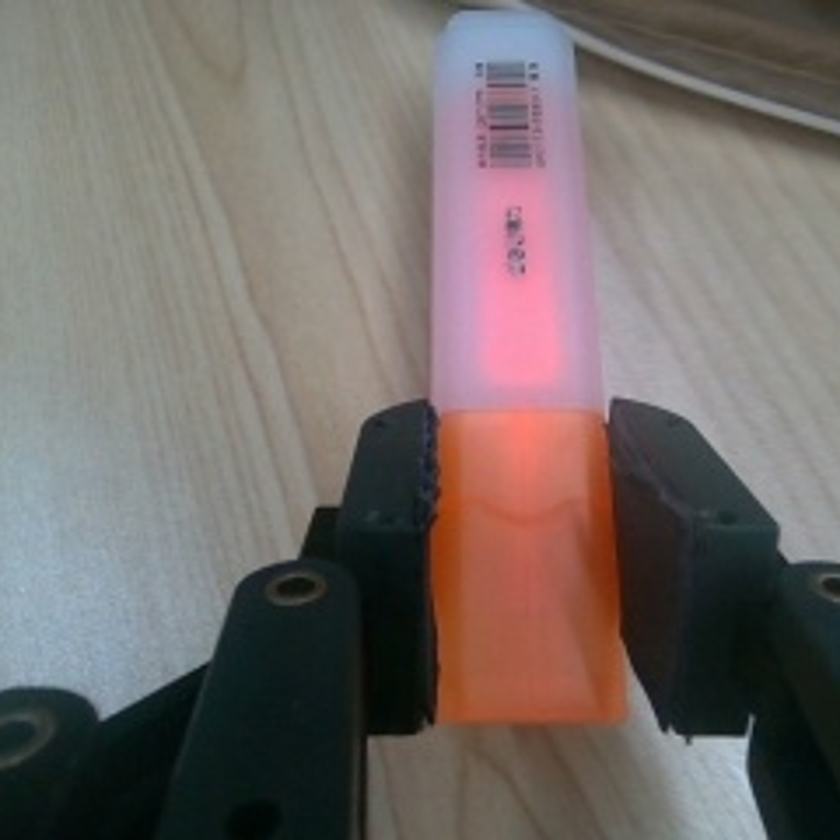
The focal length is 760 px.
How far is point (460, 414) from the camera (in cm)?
8.8
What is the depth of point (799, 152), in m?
0.151
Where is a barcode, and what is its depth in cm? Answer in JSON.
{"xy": [509, 99], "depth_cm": 10.9}
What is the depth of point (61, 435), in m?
0.134
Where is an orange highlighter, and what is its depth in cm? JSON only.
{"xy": [523, 526], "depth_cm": 8.2}
